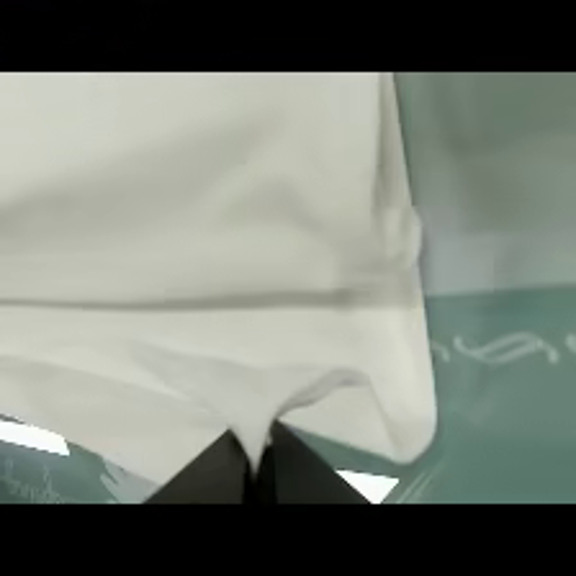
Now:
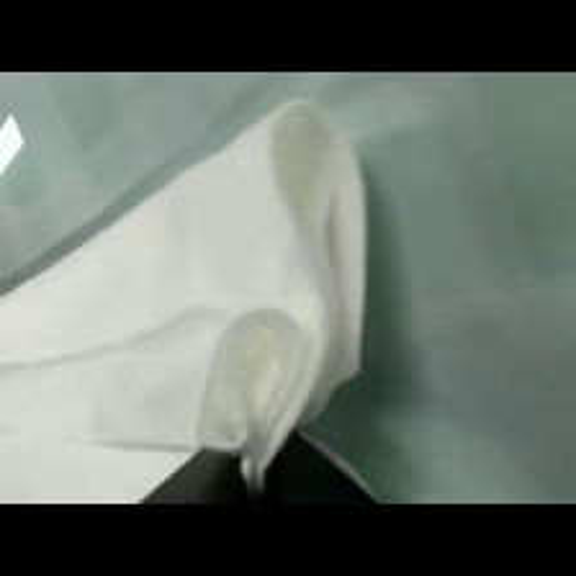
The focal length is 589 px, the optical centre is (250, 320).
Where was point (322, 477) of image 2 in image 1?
on the gripper
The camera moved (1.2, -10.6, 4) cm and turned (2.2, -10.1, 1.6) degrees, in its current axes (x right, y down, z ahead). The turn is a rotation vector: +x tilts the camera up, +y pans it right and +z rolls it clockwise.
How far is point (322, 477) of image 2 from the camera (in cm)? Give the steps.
Same point in image 1: it moves with the camera, so can't triangulate
Depth by eye ≈ 14.4 cm
